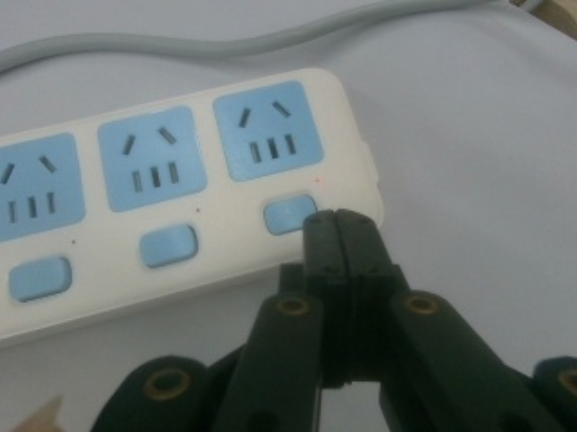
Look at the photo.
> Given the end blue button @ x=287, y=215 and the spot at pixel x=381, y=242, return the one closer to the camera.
The spot at pixel x=381, y=242 is closer to the camera.
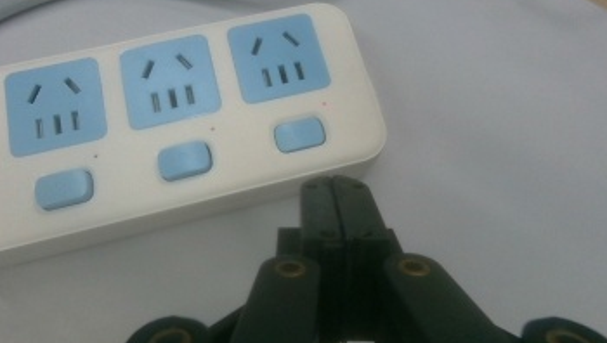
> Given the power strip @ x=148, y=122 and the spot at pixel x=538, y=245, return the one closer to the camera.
The power strip @ x=148, y=122 is closer to the camera.
